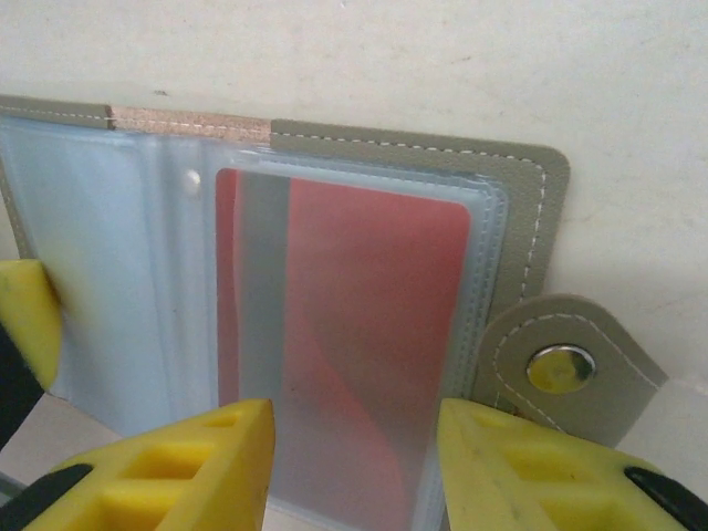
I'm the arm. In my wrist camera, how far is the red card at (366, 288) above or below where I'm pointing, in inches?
up by 1.1 in
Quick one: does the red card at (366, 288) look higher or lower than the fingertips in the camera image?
higher
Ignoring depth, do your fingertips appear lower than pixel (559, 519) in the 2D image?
no
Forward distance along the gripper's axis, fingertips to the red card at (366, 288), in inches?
0.4 in
